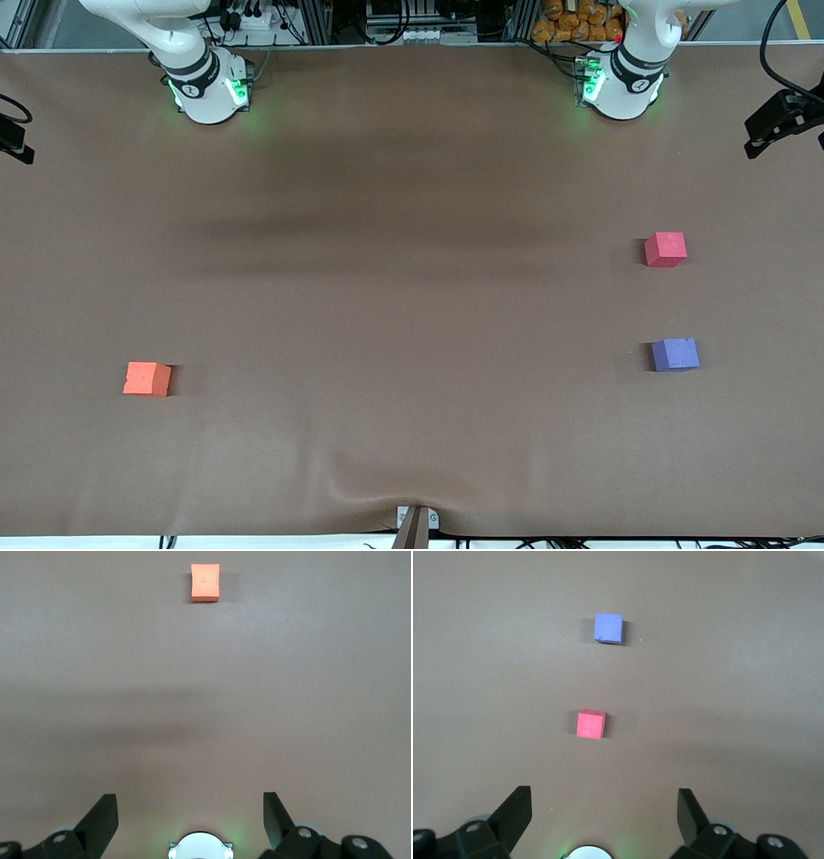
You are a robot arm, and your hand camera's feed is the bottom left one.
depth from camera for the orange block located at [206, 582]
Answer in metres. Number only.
0.534

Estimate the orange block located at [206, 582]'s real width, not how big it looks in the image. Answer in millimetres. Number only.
60

